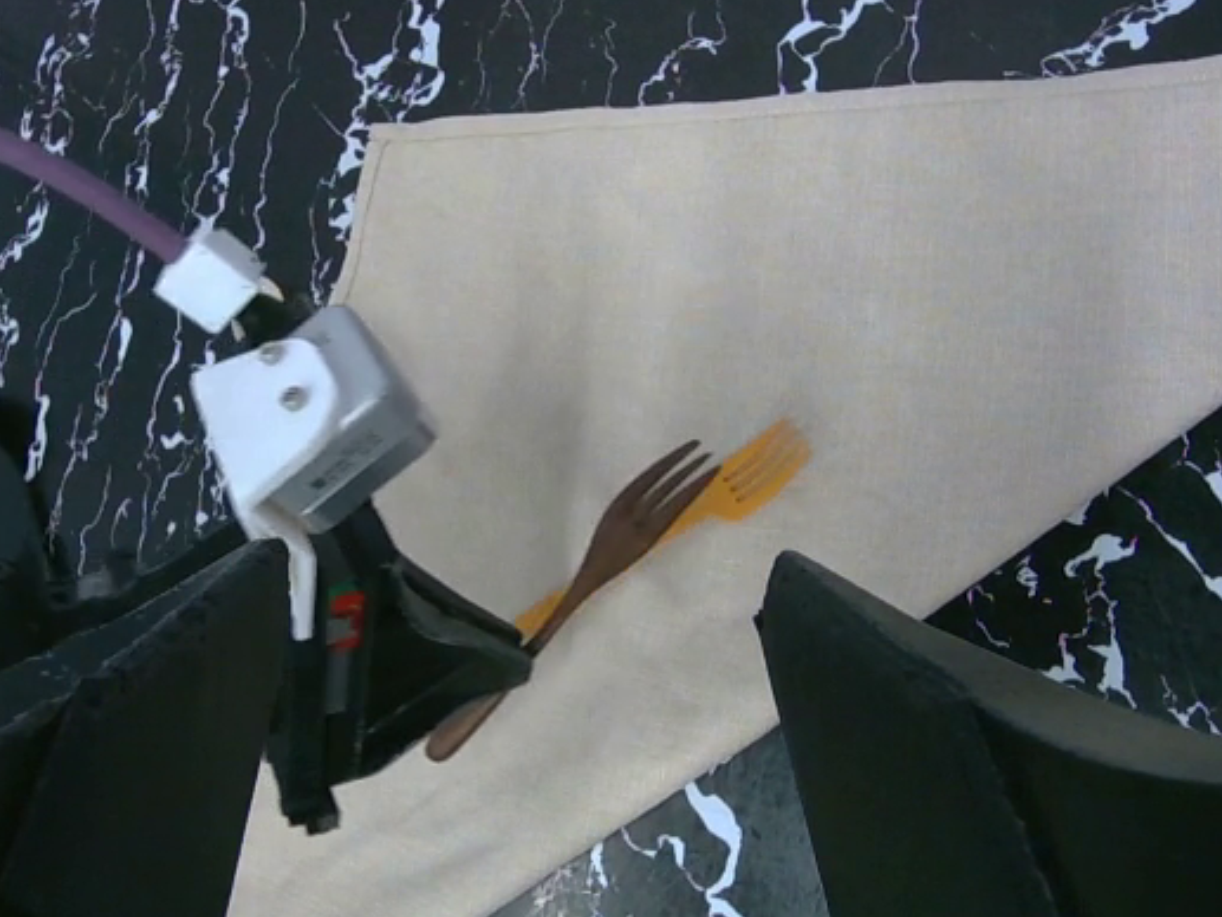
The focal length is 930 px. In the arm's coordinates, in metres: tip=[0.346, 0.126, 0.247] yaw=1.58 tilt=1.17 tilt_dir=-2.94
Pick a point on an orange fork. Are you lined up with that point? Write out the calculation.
Orange fork: at (748, 480)
Where the gripper would land if lowered vertically: (778, 637)
Error right in the image ≈ -0.006 m
Error up in the image ≈ 0.061 m
Image right, in the arm's axes = (cos(yaw), sin(yaw)) = (cos(1.58), sin(1.58)) = (-0.009, 1.000)
Image up, in the arm's axes = (-sin(yaw), cos(yaw)) = (-1.000, -0.009)
Move = error right × image right + error up × image up = -0.006 × (-0.009, 1.000) + 0.061 × (-1.000, -0.009) = (-0.061, -0.007) m
New position = tip + move = (0.346, 0.126) + (-0.061, -0.007) = (0.285, 0.119) m
Length of the move = √((-0.061)² + (-0.007)²) = 0.061 m
Lined up (within 0.02 m)? 0.061 ≥ 0.02, so no
